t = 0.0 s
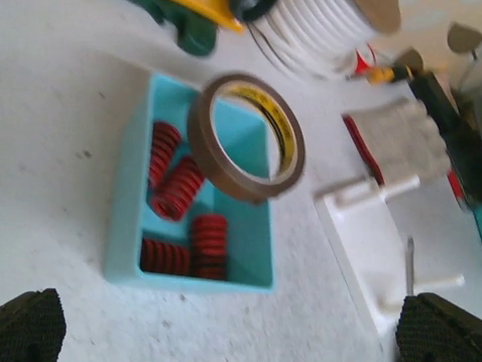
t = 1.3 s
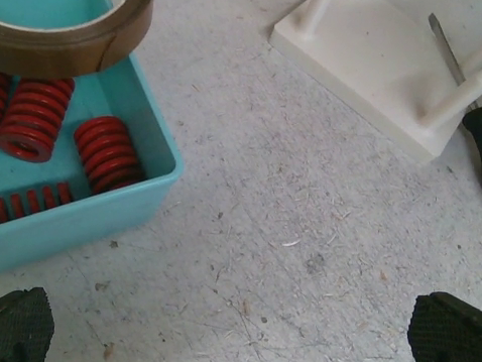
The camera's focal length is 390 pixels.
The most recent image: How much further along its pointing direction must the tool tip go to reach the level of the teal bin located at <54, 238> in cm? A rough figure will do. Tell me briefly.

The teal bin located at <54, 238>: 8 cm.

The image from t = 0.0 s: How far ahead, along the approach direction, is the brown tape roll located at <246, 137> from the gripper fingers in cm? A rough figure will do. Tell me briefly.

25 cm or so.

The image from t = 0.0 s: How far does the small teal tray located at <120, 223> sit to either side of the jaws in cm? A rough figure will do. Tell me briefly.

That's 8 cm to the left.

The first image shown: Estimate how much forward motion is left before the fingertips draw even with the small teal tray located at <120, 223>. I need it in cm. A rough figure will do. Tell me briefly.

15 cm in the pointing direction.

